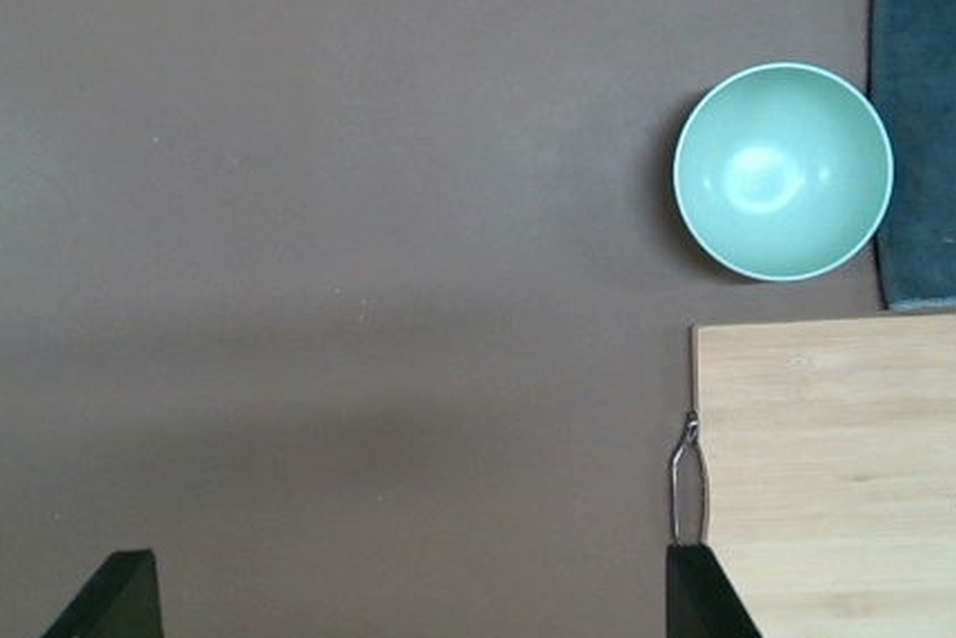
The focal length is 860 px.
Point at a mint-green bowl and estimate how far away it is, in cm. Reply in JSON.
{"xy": [785, 150], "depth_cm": 56.0}
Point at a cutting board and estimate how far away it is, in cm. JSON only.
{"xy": [890, 521], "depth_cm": 56.6}
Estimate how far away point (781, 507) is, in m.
0.568
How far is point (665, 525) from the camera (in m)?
0.586
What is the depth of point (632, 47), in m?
0.574
